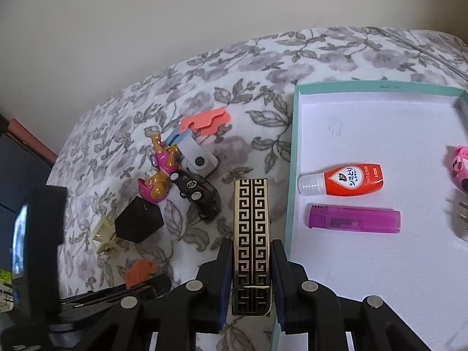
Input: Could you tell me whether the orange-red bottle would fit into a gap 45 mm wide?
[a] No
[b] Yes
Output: [b]
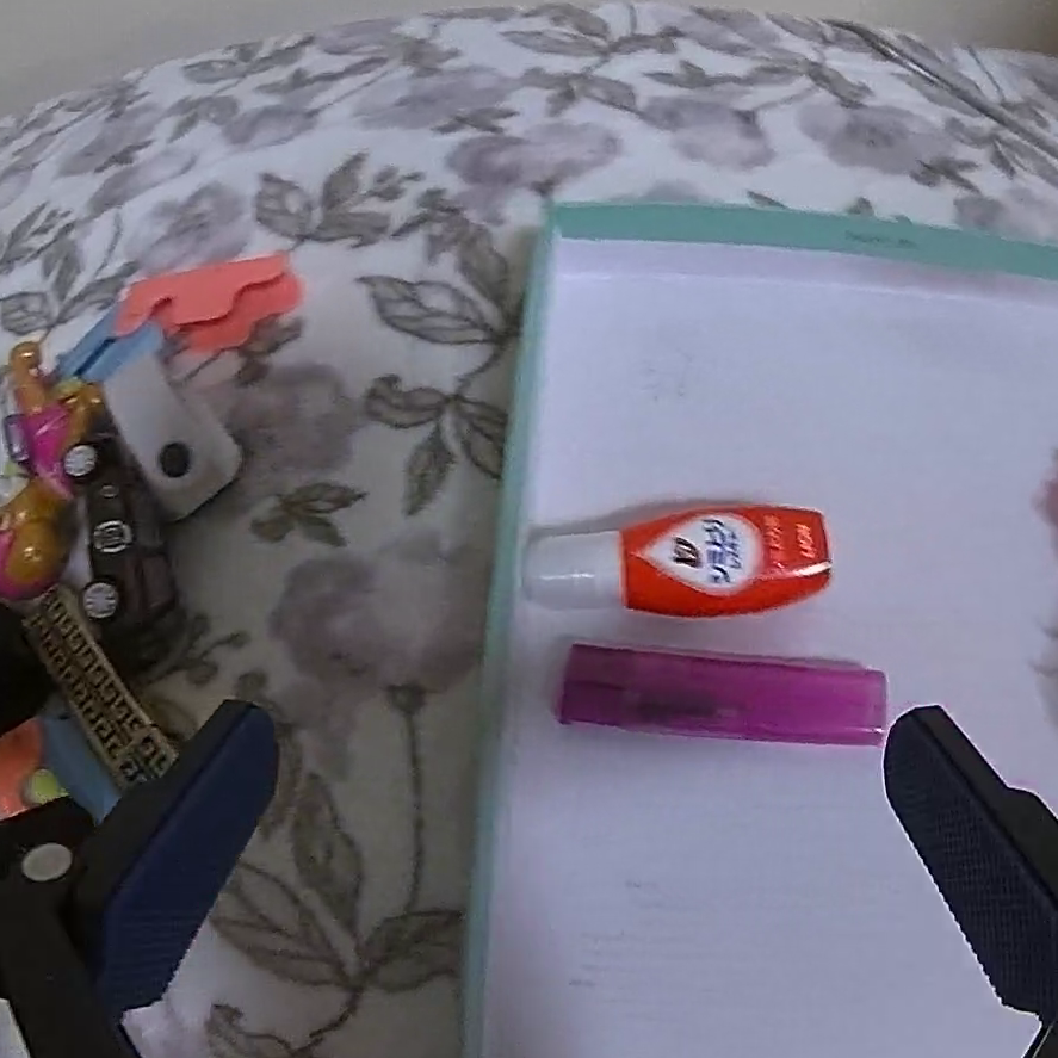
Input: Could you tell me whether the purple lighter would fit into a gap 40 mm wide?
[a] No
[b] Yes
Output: [b]
